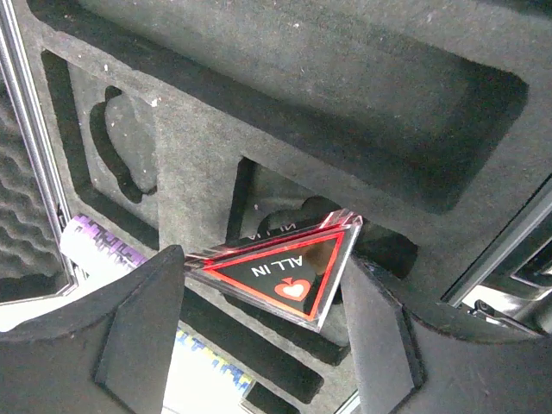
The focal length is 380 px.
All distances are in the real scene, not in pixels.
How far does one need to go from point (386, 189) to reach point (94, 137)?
0.154m

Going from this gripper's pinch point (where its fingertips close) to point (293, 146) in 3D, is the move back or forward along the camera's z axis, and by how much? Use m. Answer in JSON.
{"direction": "back", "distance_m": 0.033}

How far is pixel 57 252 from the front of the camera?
0.913 ft

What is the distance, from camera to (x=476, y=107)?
98 millimetres

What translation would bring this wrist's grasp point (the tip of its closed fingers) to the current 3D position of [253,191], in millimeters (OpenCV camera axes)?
(-4, -24, -2)

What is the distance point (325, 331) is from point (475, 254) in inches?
3.57

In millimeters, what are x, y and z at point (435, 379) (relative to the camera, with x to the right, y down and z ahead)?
(27, 30, 64)

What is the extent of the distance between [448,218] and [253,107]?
0.229 feet

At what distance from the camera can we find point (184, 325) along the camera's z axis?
230 mm

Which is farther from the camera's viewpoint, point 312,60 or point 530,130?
point 312,60

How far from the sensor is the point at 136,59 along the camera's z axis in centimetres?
13.6

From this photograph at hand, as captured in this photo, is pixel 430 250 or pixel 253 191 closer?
pixel 430 250

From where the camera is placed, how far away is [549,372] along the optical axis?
0.043 meters

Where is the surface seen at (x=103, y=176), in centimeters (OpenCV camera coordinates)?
(-9.5, -1.7, 20.5)

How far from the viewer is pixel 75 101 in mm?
183

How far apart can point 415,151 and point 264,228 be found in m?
0.069

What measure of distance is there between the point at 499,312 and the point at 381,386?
84 millimetres

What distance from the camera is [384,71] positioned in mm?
105

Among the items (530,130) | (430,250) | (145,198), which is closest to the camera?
(530,130)

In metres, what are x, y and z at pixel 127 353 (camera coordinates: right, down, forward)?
(-0.033, 0.032, 0.082)

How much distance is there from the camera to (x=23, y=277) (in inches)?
11.75

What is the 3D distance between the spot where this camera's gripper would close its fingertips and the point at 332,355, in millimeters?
66

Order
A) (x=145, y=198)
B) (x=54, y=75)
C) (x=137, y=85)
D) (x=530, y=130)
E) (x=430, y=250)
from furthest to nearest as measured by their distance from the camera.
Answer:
(x=145, y=198) → (x=54, y=75) → (x=137, y=85) → (x=430, y=250) → (x=530, y=130)

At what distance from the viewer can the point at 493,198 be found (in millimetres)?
93

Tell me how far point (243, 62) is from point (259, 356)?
163 mm

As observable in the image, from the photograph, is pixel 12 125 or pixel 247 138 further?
pixel 12 125

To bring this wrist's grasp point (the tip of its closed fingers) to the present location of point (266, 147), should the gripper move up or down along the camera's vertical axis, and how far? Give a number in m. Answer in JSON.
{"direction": "up", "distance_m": 0.037}
